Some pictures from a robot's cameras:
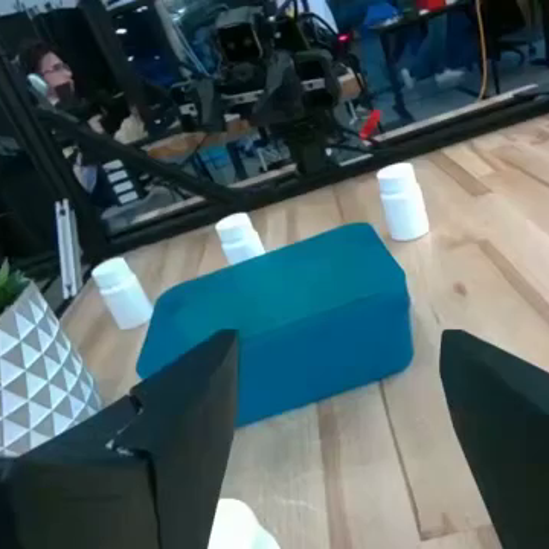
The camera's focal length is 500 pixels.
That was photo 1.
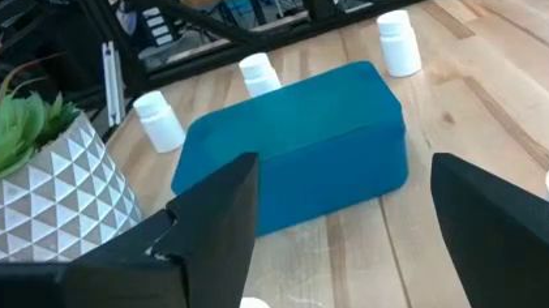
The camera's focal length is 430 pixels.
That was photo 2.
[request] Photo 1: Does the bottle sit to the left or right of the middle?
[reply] Left.
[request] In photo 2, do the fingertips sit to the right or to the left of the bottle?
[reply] Right.
